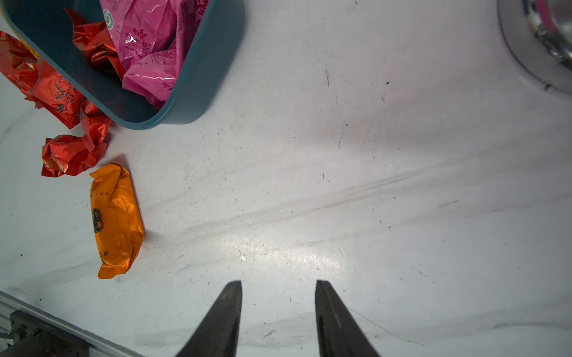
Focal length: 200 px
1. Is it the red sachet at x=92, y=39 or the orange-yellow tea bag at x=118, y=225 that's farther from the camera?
orange-yellow tea bag
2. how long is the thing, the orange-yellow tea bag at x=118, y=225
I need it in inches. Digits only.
5.0
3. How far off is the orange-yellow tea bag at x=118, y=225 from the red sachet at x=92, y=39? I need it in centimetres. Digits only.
19.3
